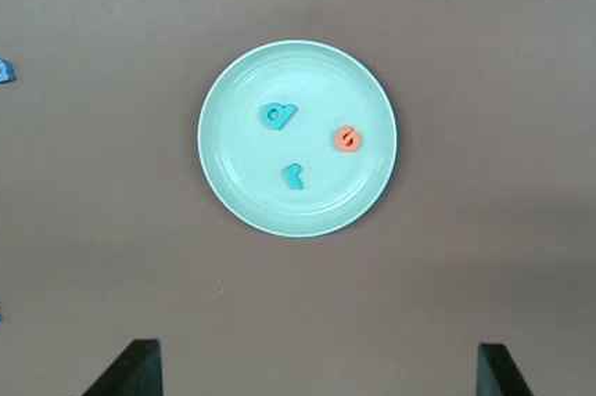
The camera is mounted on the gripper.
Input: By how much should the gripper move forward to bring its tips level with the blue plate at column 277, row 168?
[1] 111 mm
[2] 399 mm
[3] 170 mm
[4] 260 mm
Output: [2] 399 mm
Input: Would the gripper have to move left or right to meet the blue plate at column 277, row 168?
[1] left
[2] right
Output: [1] left
